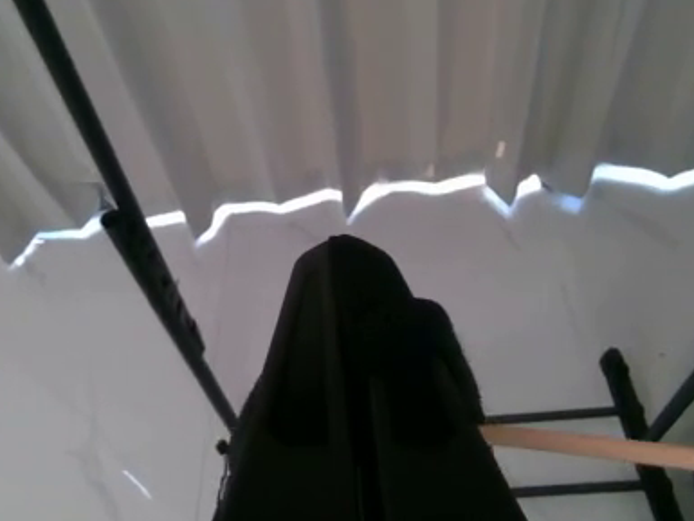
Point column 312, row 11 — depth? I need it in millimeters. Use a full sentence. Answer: From where the picture was taken, point column 312, row 11 is about 1115 millimeters away.
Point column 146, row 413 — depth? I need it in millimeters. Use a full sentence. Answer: From where the picture was taken, point column 146, row 413 is about 1220 millimeters away.
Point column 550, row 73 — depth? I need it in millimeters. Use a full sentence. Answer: From where the picture was taken, point column 550, row 73 is about 1274 millimeters away.
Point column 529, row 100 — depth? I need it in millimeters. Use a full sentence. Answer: From where the picture was taken, point column 529, row 100 is about 1305 millimeters away.
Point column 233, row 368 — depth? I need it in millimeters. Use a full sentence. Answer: From where the picture was taken, point column 233, row 368 is about 1283 millimeters away.
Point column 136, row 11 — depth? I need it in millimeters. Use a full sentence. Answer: From where the picture was taken, point column 136, row 11 is about 1068 millimeters away.
